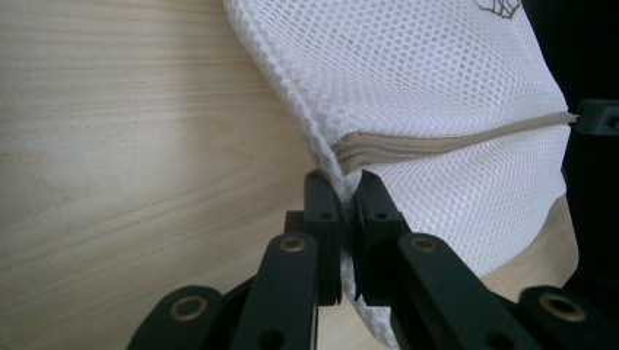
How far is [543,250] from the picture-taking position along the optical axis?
14.79 inches

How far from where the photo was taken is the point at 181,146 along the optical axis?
0.517 feet

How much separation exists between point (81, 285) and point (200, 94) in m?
0.102

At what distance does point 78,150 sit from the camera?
0.134 meters

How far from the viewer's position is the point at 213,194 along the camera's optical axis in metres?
0.164

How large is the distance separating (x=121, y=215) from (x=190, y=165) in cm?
3.8

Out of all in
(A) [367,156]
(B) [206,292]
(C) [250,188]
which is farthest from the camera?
(C) [250,188]

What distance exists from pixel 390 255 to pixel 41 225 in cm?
13.6

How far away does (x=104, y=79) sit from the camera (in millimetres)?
141

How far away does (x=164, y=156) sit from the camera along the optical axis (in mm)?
153

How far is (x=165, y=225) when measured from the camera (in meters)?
0.151

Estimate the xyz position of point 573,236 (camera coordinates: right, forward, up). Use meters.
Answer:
(0.362, 0.432, -0.085)

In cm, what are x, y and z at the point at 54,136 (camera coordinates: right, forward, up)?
(-10.6, 13.0, 1.6)

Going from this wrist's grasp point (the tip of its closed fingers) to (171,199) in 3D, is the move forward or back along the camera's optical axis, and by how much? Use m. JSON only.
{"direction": "forward", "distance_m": 0.040}

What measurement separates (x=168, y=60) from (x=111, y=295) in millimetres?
113

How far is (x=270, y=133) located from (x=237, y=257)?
71 millimetres

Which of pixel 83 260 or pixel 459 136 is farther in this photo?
pixel 459 136

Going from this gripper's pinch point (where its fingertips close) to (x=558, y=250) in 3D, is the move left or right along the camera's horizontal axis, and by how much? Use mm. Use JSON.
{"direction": "right", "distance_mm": 307}

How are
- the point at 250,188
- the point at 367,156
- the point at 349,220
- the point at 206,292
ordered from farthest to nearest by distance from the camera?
the point at 250,188 > the point at 367,156 > the point at 349,220 > the point at 206,292

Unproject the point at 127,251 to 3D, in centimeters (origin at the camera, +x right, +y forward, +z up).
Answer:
(-8.2, 14.2, -3.5)

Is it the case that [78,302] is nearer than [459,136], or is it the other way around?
[78,302]

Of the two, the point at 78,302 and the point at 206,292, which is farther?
the point at 78,302

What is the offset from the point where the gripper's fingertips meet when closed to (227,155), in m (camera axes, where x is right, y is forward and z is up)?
(-0.054, 0.056, 0.018)

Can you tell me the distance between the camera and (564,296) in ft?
0.191

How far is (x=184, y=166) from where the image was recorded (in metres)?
0.158

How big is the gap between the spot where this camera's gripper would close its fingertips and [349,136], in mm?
23

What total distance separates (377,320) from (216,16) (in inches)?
6.54
